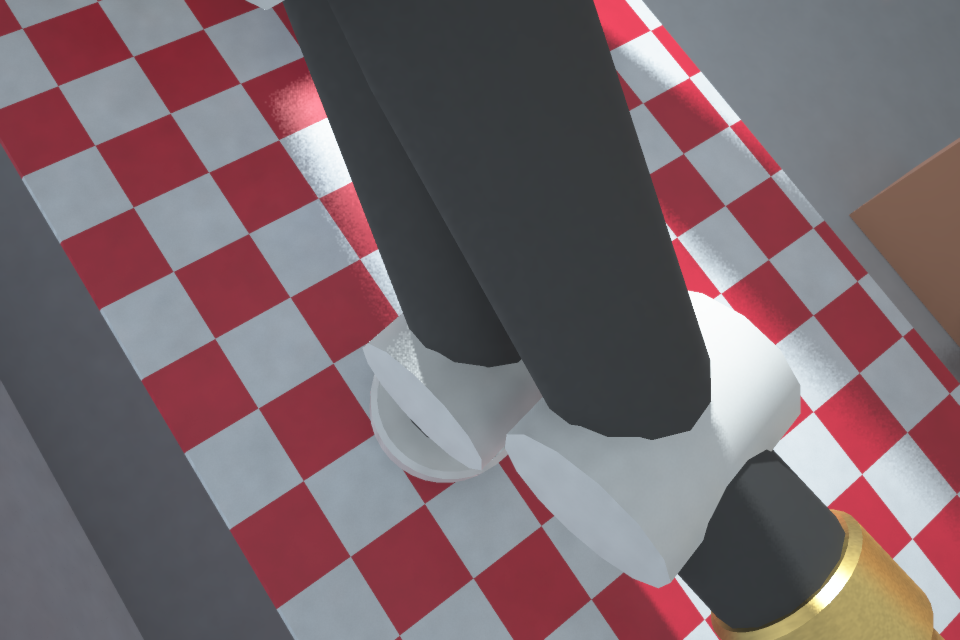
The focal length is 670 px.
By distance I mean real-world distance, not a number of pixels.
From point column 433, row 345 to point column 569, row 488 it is 7.7 centimeters.
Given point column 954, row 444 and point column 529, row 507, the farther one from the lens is point column 954, row 444.
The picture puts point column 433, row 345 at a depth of 27.0 centimeters.
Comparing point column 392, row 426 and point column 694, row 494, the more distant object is point column 392, row 426.
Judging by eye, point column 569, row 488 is 23.8 centimeters from the camera.
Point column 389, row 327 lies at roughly 29.3 centimeters from the camera.
